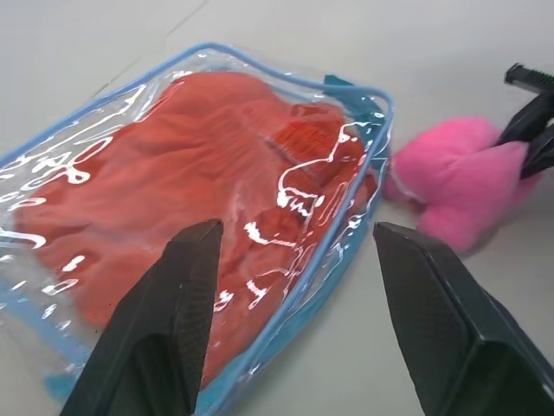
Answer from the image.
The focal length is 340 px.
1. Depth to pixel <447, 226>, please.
That's 0.205 m.
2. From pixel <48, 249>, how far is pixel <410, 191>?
It's about 0.236 m.
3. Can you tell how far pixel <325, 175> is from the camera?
0.233 m.
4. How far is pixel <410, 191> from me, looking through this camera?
About 0.227 m.
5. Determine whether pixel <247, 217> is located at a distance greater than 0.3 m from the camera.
Nope
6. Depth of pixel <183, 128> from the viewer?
Its depth is about 0.262 m.
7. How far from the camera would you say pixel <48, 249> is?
It's roughly 0.213 m from the lens.
